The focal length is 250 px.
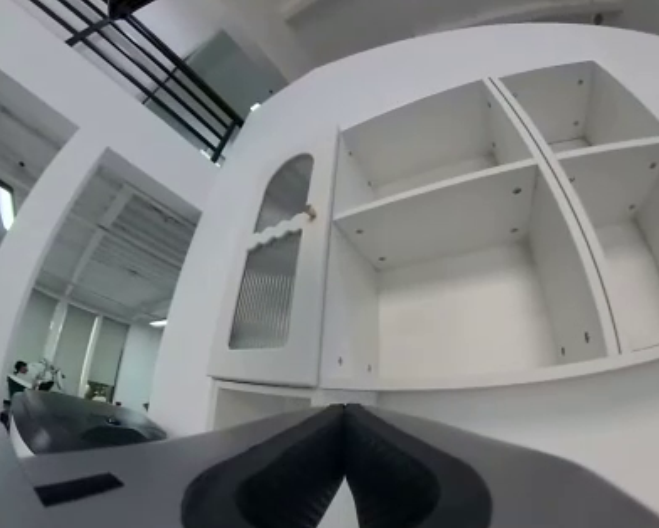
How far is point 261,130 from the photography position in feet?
6.230

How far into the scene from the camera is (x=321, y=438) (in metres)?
0.090

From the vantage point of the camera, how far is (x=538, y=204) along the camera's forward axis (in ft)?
1.210

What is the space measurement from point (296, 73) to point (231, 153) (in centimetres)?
251.6

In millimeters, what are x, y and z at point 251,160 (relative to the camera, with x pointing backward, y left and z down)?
(-1664, 538, -711)

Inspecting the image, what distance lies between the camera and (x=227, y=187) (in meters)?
1.680

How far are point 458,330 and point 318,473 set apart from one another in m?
0.509

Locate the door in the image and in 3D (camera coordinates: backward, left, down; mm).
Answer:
(269,273), at (-537, 128, 19)

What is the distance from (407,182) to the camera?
770 mm

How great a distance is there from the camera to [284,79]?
3.273m

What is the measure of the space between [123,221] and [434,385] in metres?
2.901

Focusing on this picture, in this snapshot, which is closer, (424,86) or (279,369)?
(279,369)

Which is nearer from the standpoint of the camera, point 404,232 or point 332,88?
point 404,232

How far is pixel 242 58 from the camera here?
390.5 centimetres

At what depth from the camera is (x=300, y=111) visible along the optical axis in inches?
64.32

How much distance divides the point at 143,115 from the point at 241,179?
0.871 meters

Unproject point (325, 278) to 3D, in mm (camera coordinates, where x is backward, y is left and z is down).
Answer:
(-448, 8, 25)

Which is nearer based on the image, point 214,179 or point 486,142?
point 486,142
